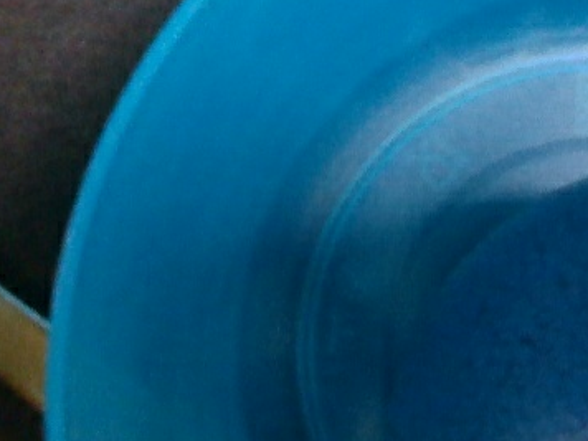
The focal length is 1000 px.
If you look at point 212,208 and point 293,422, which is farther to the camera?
point 293,422

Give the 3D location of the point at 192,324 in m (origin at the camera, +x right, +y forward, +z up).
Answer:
(-0.012, 0.120, -0.012)

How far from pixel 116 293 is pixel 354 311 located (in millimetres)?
45

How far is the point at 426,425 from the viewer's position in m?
0.091

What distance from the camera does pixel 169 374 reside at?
115 millimetres

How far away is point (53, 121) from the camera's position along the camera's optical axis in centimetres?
14.5

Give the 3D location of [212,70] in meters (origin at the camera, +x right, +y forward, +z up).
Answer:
(-0.008, 0.104, 0.015)

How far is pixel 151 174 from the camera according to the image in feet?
0.337

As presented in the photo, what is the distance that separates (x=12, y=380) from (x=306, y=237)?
44 millimetres

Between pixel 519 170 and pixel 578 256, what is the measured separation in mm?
51

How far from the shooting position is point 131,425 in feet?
0.349

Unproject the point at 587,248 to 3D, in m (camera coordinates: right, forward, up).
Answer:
(0.026, 0.087, -0.002)

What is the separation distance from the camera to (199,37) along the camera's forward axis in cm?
9.8

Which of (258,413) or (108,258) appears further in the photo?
(258,413)

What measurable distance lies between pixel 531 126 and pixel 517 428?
6.5 cm

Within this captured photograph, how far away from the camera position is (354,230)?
13.9 centimetres

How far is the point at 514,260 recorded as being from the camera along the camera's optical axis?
0.092 metres

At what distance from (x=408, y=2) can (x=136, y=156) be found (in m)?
0.043

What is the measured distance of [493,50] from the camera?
13.6 centimetres

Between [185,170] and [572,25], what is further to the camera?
[572,25]

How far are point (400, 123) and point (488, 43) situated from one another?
1.6cm
